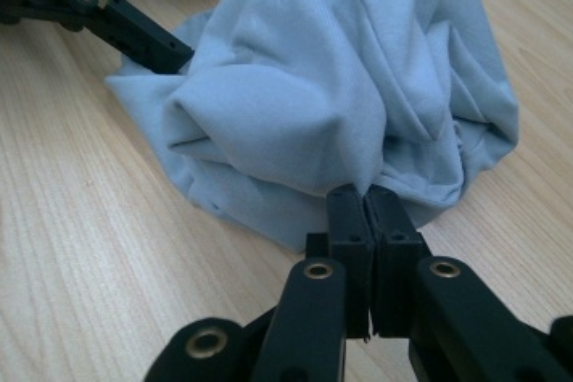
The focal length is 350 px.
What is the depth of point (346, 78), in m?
0.09
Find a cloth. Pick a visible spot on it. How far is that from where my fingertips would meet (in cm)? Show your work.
Where the fingertips would meet: pixel (353, 208), depth ≈ 11.2 cm
Cloth: pixel (337, 89), depth ≈ 8.8 cm
Ahead = object depth − fingertip depth = 8.8 − 11.2 = -2.4 cm
Right of the fingertips ≈ -0.6 cm
Down from the fingertips ≈ -3.1 cm
Total distance = √(ahead² + right² + down²) = √((-2.4)² + (-0.6)² + (-3.1)²) = 4.0 cm
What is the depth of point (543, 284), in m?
0.15
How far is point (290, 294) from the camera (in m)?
0.06
